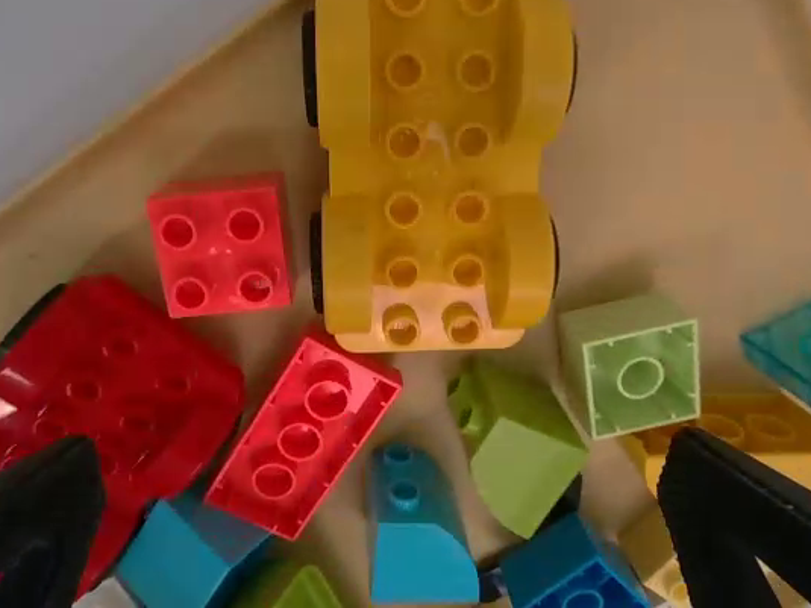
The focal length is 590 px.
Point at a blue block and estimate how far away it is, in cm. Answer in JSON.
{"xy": [573, 564], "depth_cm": 18.3}
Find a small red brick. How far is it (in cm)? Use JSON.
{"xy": [220, 246], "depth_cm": 15.3}
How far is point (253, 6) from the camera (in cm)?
15.3
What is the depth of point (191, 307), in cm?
15.5
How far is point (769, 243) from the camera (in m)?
0.184
